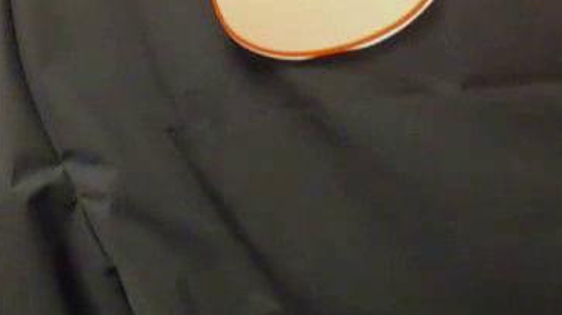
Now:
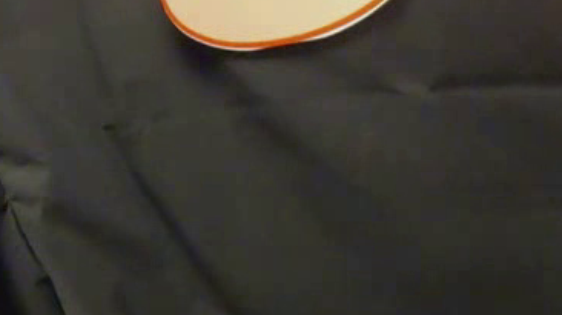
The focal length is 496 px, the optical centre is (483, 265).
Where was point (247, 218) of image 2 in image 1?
[302, 210]
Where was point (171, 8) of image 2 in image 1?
[227, 22]
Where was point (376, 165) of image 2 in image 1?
[417, 158]
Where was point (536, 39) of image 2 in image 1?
[550, 43]
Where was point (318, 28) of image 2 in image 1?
[361, 38]
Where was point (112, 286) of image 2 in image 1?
[173, 275]
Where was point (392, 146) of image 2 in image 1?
[430, 141]
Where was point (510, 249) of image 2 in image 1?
[539, 231]
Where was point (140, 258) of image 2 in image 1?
[199, 249]
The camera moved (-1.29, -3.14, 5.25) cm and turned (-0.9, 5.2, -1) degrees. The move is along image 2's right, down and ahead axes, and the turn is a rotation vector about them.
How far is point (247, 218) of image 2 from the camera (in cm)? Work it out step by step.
In image 1: (302, 210)
Lens distortion: too large to triangulate
Depth by eye ≈ 48.0 cm
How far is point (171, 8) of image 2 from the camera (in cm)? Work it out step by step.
In image 1: (227, 22)
Lens distortion: too large to triangulate
Depth by eye ≈ 33.4 cm
